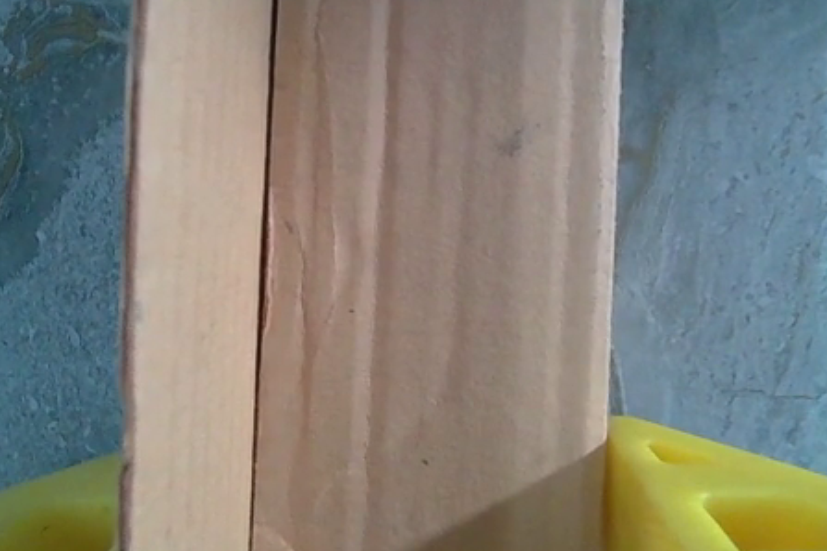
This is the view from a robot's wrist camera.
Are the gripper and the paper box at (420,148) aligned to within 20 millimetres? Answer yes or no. no
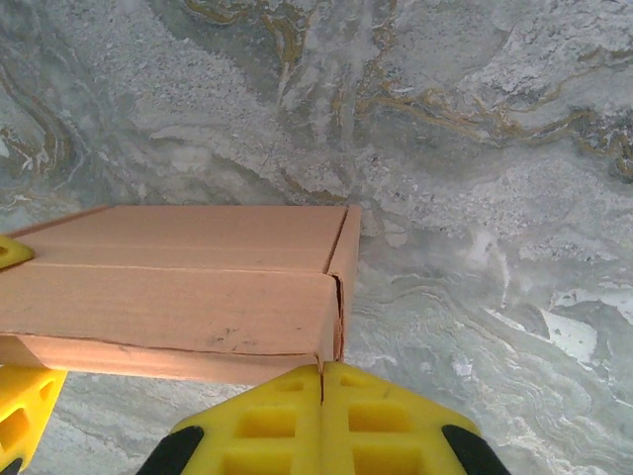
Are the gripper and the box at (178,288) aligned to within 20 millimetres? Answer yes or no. no
